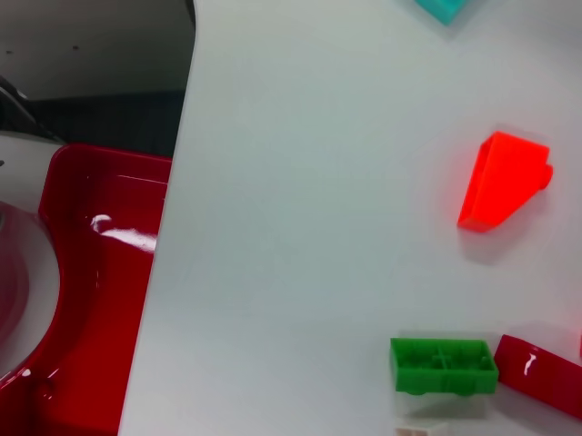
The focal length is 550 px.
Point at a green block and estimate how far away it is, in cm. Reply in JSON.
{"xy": [459, 367], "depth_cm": 17.5}
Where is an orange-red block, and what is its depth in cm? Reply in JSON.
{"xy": [512, 170], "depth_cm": 18.1}
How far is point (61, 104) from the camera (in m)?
0.903
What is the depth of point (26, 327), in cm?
56.3
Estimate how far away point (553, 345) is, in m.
0.185
